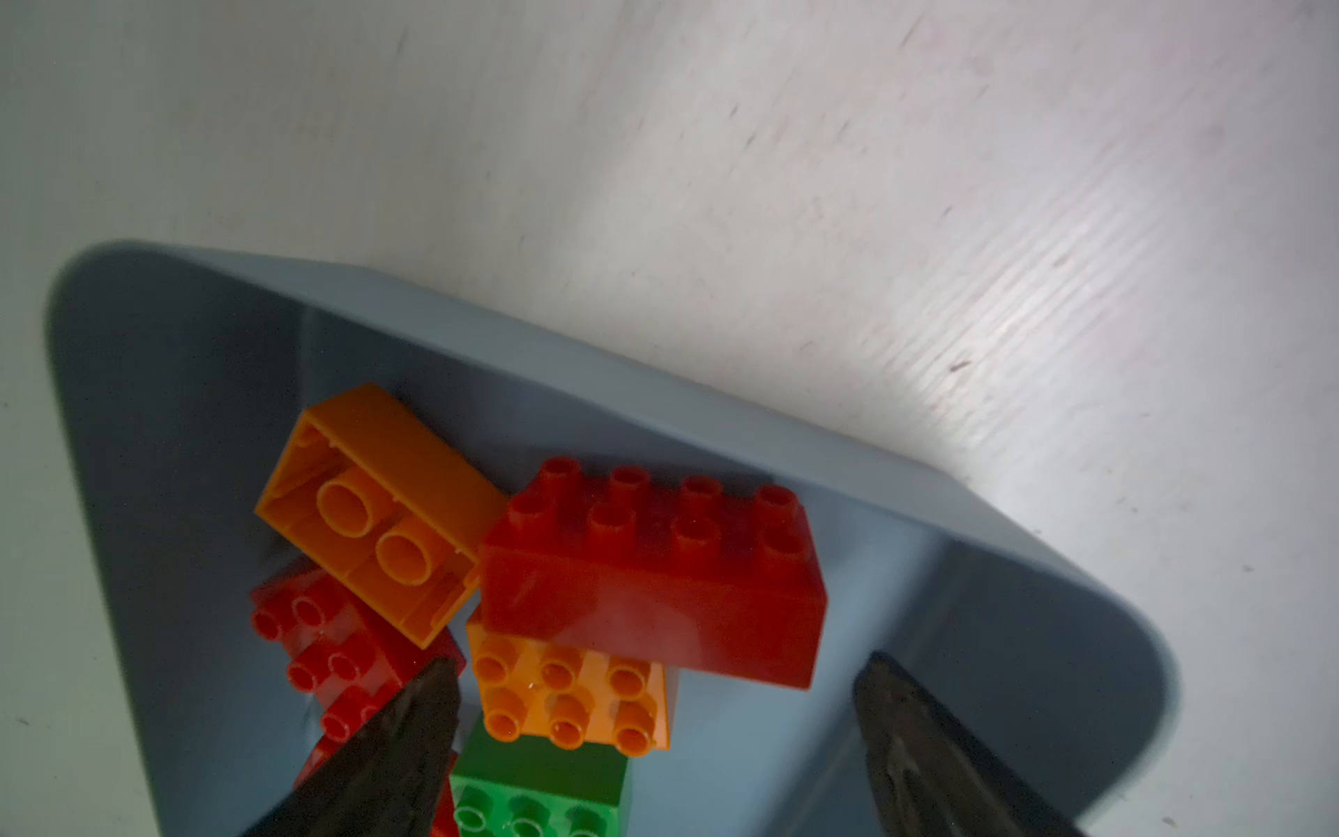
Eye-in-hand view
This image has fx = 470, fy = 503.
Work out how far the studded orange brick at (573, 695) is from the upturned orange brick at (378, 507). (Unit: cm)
6.1 centimetres.
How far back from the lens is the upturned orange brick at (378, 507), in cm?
10.1 centimetres.
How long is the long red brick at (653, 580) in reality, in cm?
6.5 centimetres.
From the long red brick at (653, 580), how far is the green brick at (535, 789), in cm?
7.9 centimetres.
